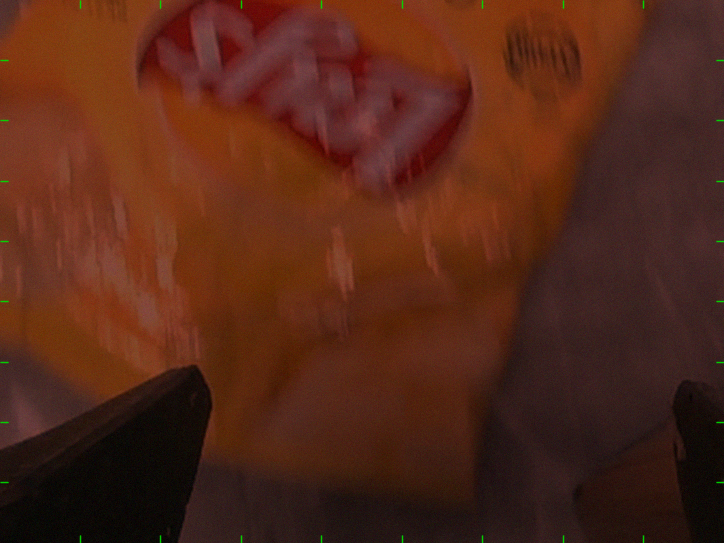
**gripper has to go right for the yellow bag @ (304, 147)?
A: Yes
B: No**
B: No

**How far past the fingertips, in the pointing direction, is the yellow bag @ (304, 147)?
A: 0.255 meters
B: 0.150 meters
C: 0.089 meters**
C: 0.089 meters

